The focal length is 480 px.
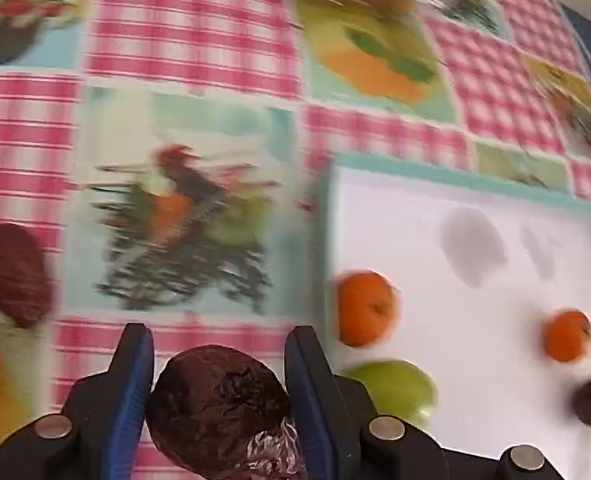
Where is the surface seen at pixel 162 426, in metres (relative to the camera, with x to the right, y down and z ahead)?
(-0.030, 0.044, 0.102)

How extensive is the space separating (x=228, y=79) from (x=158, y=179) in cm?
7.2

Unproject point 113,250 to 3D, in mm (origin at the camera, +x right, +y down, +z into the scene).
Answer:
(-82, 5, 206)

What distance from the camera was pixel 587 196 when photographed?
0.353 meters

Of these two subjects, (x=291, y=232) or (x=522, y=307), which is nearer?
(x=291, y=232)

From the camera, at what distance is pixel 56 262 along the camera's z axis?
0.636ft

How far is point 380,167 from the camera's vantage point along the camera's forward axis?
9.79 inches

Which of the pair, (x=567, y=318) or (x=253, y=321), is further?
(x=567, y=318)

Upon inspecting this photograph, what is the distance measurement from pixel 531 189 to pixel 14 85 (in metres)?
0.313

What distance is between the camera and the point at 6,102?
0.660ft

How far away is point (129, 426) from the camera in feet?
0.269

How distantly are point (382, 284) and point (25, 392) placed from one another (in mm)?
166

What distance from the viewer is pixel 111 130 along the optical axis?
0.220 meters

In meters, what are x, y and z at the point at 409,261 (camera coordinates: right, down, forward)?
(0.064, 0.012, 0.262)

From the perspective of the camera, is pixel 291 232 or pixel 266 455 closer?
pixel 266 455

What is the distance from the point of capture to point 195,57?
24.7 centimetres

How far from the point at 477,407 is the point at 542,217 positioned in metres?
0.149

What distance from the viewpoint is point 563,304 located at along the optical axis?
1.004ft

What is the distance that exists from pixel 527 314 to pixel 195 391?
25.8 cm

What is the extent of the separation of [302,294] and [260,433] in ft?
0.443

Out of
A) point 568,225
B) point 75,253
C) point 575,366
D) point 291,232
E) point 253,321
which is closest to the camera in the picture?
point 75,253

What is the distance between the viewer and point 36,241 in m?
0.175

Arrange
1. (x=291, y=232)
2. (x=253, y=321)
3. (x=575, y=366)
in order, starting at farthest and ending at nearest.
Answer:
(x=575, y=366) → (x=291, y=232) → (x=253, y=321)
